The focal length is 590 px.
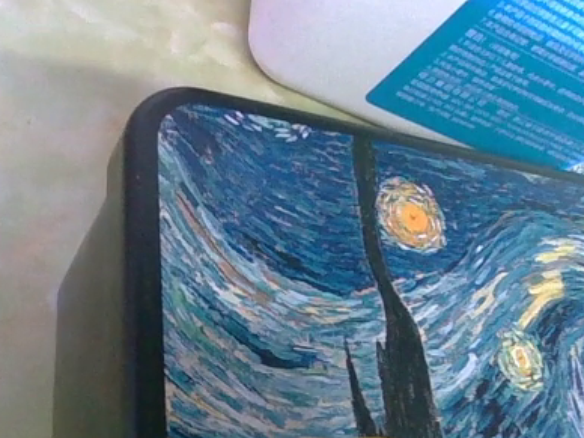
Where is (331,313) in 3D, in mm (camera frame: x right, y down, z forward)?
(7, 18, 110)

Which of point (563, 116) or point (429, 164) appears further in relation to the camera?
point (563, 116)

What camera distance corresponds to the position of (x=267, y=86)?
247mm

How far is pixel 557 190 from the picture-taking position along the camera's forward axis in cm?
16.1

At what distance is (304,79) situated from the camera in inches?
9.61

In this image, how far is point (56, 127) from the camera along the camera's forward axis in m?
0.19

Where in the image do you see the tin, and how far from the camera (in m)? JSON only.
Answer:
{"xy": [459, 345], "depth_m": 0.122}

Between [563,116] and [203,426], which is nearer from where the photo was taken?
[203,426]

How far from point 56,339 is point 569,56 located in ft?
0.64

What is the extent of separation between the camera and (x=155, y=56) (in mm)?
224

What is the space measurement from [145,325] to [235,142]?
0.04 metres

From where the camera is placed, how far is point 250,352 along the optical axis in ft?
0.33

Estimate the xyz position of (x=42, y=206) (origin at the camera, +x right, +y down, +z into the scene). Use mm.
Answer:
(-77, -4, 175)

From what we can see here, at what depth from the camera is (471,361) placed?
0.12m

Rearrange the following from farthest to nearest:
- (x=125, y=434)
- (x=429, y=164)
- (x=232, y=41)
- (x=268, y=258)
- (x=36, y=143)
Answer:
1. (x=232, y=41)
2. (x=36, y=143)
3. (x=429, y=164)
4. (x=268, y=258)
5. (x=125, y=434)

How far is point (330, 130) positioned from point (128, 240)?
0.05 m

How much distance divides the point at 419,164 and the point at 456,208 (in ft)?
0.04

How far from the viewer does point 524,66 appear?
0.744 ft
